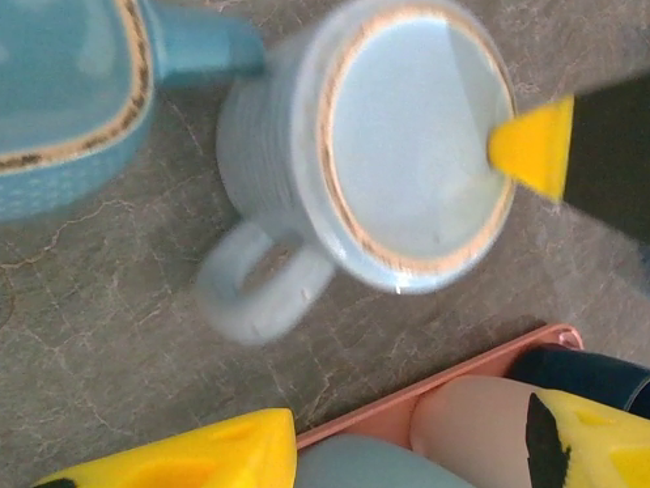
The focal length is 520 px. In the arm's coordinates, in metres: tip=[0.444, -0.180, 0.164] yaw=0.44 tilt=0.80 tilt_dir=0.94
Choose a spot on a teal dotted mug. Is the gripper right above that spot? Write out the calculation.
Teal dotted mug: at (56, 69)
Going straight down, the gripper lands at: (165, 292)
Gap right in the image ≈ -0.045 m
Gap up in the image ≈ 0.064 m
Image right, in the arm's axes = (cos(yaw), sin(yaw)) = (cos(0.44), sin(0.44)) = (0.905, 0.426)
Image up, in the arm's axes = (-sin(yaw), cos(yaw)) = (-0.426, 0.905)
Move = gap right × image right + gap up × image up = -0.045 × (0.905, 0.426) + 0.064 × (-0.426, 0.905) = (-0.068, 0.039) m
Goal = tip + move = (0.444, -0.180) + (-0.068, 0.039) = (0.376, -0.141) m
Distance to move = √((-0.068)² + 0.039²) = 0.078 m
Lined up (within 0.02 m)? 0.078 ≥ 0.02, so no
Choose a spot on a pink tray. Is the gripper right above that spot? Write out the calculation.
Pink tray: at (423, 389)
Going straight down, the gripper lands at: (165, 292)
Gap right in the image ≈ 0.124 m
Gap up in the image ≈ -0.070 m
Image right, in the arm's axes = (cos(yaw), sin(yaw)) = (cos(0.44), sin(0.44)) = (0.905, 0.426)
Image up, in the arm's axes = (-sin(yaw), cos(yaw)) = (-0.426, 0.905)
Move = gap right × image right + gap up × image up = 0.124 × (0.905, 0.426) + (-0.070) × (-0.426, 0.905) = (0.142, -0.011) m
Goal = tip + move = (0.444, -0.180) + (0.142, -0.011) = (0.586, -0.191) m
Distance to move = √(0.142² + (-0.011)²) = 0.142 m
Lined up (within 0.02 m)? 0.142 ≥ 0.02, so no
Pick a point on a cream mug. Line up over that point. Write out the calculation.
Cream mug: at (468, 429)
Going straight down, the gripper lands at: (165, 292)
Gap right in the image ≈ 0.125 m
Gap up in the image ≈ -0.082 m
Image right, in the arm's axes = (cos(yaw), sin(yaw)) = (cos(0.44), sin(0.44)) = (0.905, 0.426)
Image up, in the arm's axes = (-sin(yaw), cos(yaw)) = (-0.426, 0.905)
Move = gap right × image right + gap up × image up = 0.125 × (0.905, 0.426) + (-0.082) × (-0.426, 0.905) = (0.148, -0.021) m
Goal = tip + move = (0.444, -0.180) + (0.148, -0.021) = (0.592, -0.201) m
Distance to move = √(0.148² + (-0.021)²) = 0.149 m
Already lined up (within 0.02 m)? 0.149 ≥ 0.02, so no
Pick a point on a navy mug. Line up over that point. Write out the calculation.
Navy mug: at (606, 377)
Going straight down, the gripper lands at: (165, 292)
Gap right in the image ≈ 0.217 m
Gap up in the image ≈ -0.074 m
Image right, in the arm's axes = (cos(yaw), sin(yaw)) = (cos(0.44), sin(0.44)) = (0.905, 0.426)
Image up, in the arm's axes = (-sin(yaw), cos(yaw)) = (-0.426, 0.905)
Move = gap right × image right + gap up × image up = 0.217 × (0.905, 0.426) + (-0.074) × (-0.426, 0.905) = (0.228, 0.025) m
Goal = tip + move = (0.444, -0.180) + (0.228, 0.025) = (0.672, -0.155) m
Distance to move = √(0.228² + 0.025²) = 0.229 m
Already lined up (within 0.02 m)? 0.229 ≥ 0.02, so no
